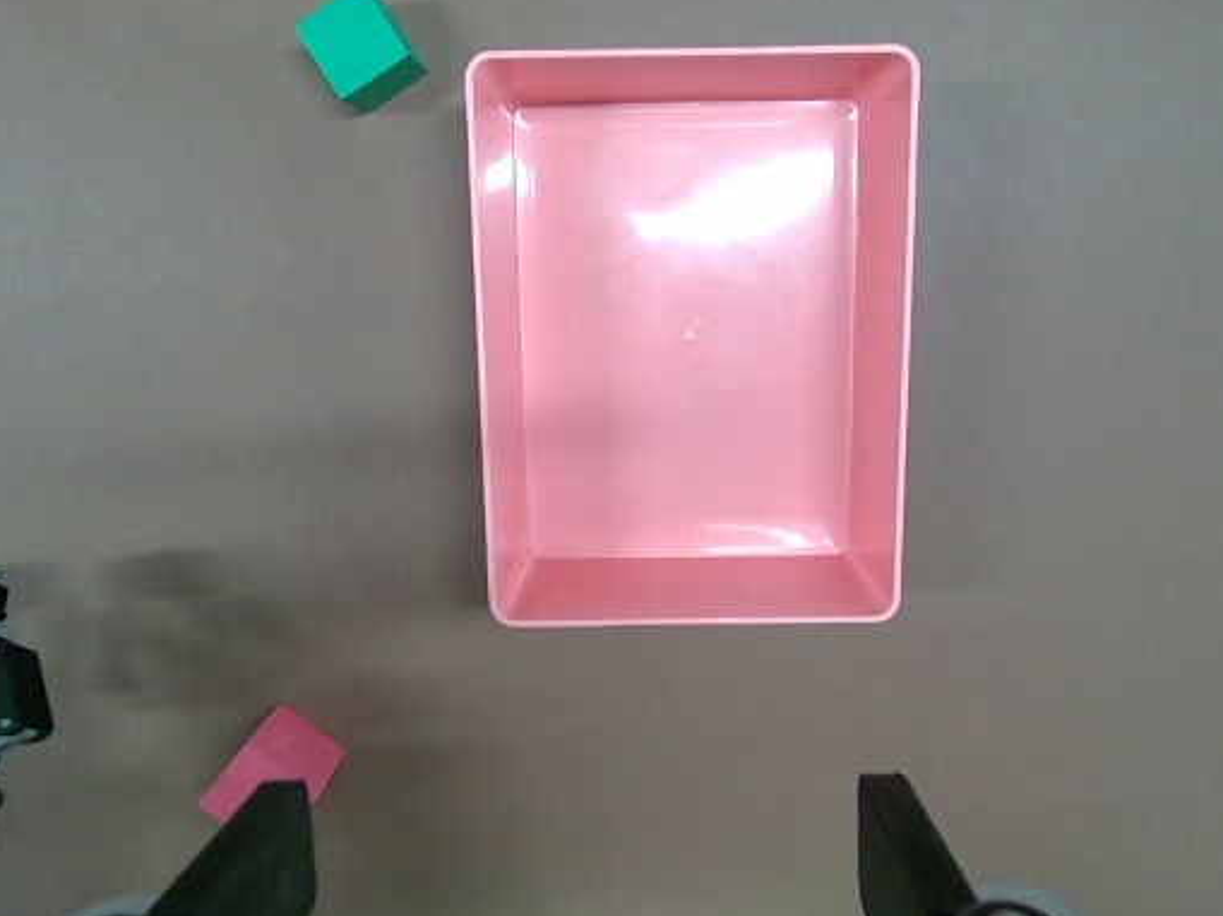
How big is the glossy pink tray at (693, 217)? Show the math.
Real span ≈ 32.6 cm
Opposite edges: (691, 51), (700, 621)
Span in the image = √((700 − 691)² + (621 − 51)²) = 570 px
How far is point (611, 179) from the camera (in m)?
0.59
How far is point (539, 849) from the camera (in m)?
0.69
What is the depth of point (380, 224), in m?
0.60
